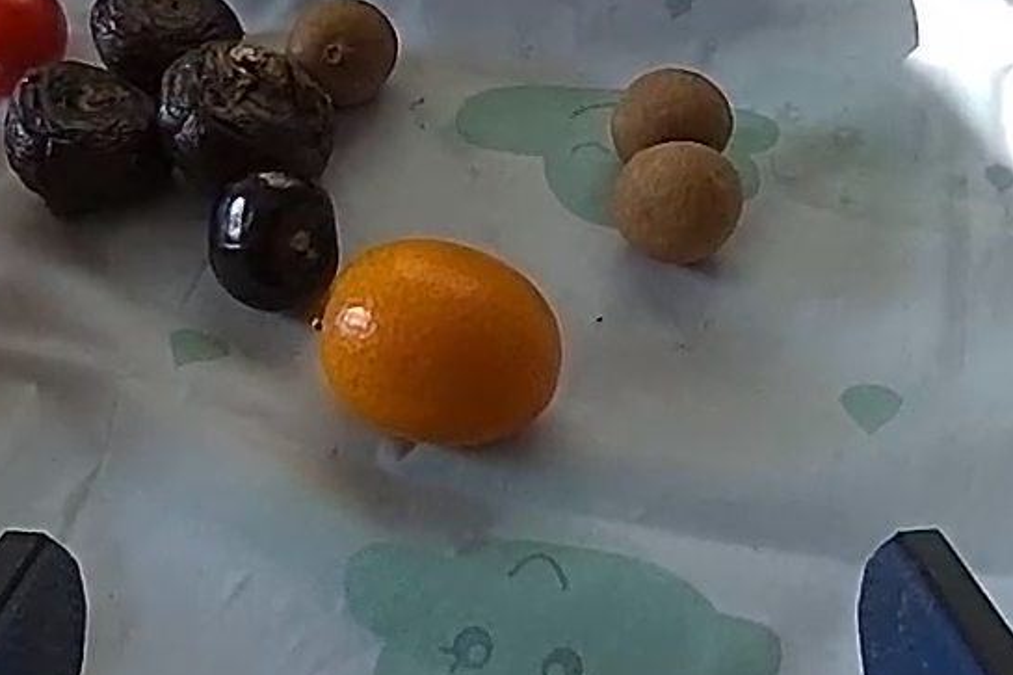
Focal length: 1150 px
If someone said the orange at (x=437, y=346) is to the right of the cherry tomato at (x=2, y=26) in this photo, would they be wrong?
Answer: no
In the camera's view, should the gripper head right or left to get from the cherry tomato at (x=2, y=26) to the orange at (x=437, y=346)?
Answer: right
